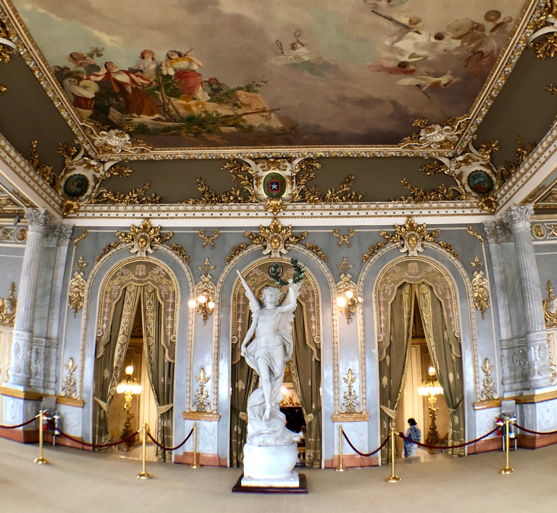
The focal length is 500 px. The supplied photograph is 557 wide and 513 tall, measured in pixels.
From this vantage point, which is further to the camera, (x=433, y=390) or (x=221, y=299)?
(x=433, y=390)

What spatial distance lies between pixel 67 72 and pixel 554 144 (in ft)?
30.0

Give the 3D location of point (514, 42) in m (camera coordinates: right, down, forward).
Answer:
(4.01, -3.65, 8.53)

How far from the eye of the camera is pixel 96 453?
34.4 feet

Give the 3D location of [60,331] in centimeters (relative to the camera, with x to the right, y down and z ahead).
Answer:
(-496, 171, 1139)

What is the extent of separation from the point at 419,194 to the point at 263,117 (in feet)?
13.8

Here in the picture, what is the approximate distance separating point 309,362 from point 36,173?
284 inches

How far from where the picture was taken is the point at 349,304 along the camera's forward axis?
447 inches

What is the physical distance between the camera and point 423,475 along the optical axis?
8.73m

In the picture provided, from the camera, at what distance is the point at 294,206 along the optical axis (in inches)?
477

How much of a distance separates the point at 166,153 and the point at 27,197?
3245mm

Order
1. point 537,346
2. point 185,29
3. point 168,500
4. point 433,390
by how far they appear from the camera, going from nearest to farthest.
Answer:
point 168,500 → point 185,29 → point 537,346 → point 433,390

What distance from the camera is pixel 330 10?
8.09 meters

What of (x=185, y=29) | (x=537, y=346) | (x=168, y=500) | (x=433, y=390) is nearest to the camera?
(x=168, y=500)

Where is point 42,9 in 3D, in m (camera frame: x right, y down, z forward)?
(-3.80, -3.98, 8.07)

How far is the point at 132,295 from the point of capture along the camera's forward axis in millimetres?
11789

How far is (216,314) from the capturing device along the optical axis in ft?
37.6

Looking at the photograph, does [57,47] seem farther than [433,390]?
No

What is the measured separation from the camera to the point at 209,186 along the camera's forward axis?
12.3m

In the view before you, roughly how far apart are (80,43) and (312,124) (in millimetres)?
4939

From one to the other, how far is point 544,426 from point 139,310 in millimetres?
11112

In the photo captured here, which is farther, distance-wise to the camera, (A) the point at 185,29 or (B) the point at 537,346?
(B) the point at 537,346

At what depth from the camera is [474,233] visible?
1181cm
